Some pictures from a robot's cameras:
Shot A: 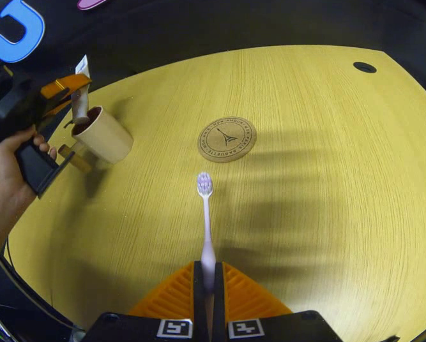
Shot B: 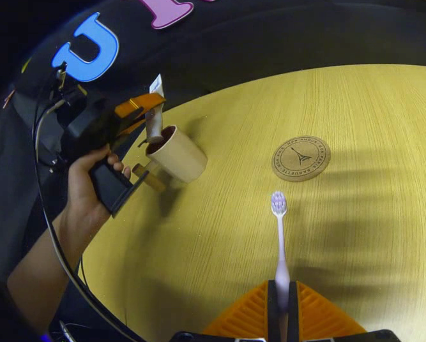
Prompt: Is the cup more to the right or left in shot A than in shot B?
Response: left

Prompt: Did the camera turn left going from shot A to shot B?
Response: yes

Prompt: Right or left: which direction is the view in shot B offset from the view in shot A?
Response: left

